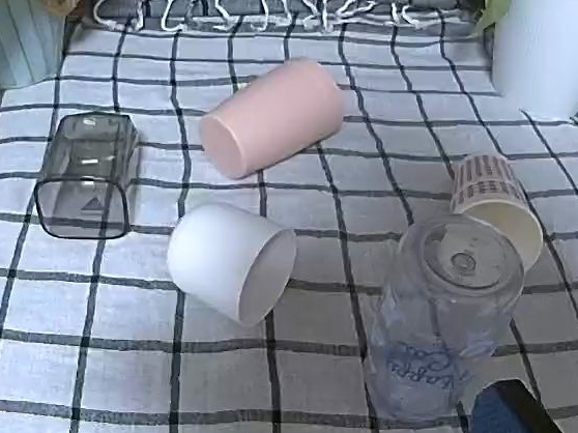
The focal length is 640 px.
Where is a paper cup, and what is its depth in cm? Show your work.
Pixel: (231, 261)
Edges: (209, 305), (248, 213)
Size in the image = √((248 − 209)² + (305 − 213)²) = 100 px
Physical size ≈ 6.2 cm
Depth = focal length × physical size ÷ size in the image = 640 × 6.2 ÷ 100 = 39.7 cm
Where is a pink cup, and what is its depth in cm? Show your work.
Pixel: (283, 112)
Edges: (204, 150), (337, 85)
Size in the image = √((337 − 204)² + (150 − 85)²) = 148 px
Physical size ≈ 12.2 cm
Depth = focal length × physical size ÷ size in the image = 640 × 12.2 ÷ 148 = 52.8 cm
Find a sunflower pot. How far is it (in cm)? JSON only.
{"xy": [19, 41], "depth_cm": 58.9}
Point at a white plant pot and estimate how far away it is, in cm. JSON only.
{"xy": [554, 41], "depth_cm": 53.7}
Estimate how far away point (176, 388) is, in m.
0.376
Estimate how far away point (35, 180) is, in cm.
51.6
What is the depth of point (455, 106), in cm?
60.6
